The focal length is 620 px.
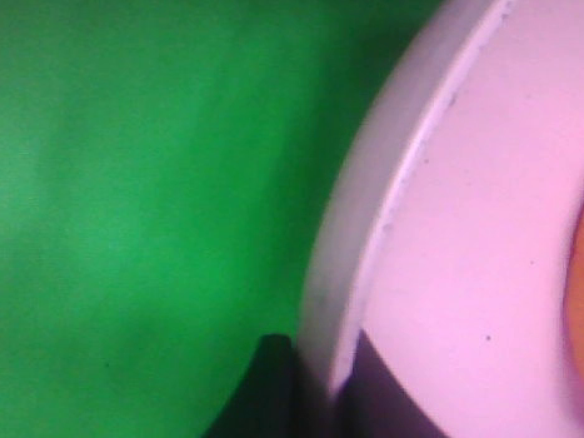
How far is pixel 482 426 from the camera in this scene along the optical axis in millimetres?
146

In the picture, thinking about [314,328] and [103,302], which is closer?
[314,328]

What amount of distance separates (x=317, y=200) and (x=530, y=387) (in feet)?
0.333

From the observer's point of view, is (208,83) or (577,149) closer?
(577,149)

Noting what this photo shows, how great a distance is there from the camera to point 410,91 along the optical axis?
9.4 cm

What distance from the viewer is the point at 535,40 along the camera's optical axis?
0.127 metres

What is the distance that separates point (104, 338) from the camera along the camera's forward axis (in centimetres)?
20.0

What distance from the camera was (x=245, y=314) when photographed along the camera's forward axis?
0.735 ft

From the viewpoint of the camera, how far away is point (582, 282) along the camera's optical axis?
0.154 metres

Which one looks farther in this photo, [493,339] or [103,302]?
[103,302]

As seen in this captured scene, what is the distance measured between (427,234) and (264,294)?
106mm

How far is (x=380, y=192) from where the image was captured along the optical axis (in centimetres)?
9.0

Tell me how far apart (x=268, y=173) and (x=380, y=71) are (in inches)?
2.27

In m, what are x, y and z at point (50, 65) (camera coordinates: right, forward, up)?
(-0.067, 0.175, 0.042)

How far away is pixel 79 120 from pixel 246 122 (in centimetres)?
5.3

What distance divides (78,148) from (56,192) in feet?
0.046

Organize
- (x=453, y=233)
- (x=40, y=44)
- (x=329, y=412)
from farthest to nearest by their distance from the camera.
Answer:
(x=40, y=44) → (x=453, y=233) → (x=329, y=412)

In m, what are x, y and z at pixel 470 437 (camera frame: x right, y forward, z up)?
(0.041, 0.145, -0.050)

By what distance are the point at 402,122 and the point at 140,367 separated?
0.149 meters

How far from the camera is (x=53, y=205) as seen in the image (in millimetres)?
183

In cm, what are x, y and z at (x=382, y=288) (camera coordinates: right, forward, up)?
(1.8, 12.4, -1.4)

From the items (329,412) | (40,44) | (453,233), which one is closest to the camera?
(329,412)

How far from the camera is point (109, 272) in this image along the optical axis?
19.6 centimetres
